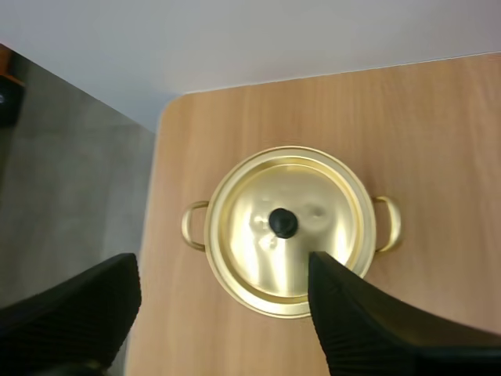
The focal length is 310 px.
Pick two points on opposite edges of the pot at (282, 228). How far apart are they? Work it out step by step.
Physical span ≈ 17.2 cm
Opposite edges: (222, 286), (354, 174)
Span in pixels = √((354 − 222)² + (286 − 174)²) = 173 px
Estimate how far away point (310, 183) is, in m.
0.31
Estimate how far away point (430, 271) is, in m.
0.32
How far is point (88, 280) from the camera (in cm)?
8.7
